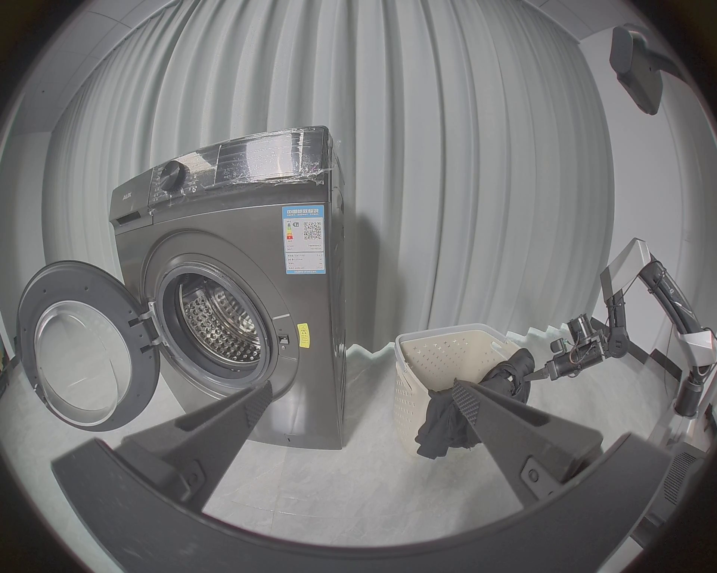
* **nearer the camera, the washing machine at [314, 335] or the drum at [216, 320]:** the washing machine
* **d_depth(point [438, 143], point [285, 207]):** 40 cm
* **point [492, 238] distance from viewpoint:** 85 cm
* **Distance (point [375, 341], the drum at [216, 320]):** 74 cm
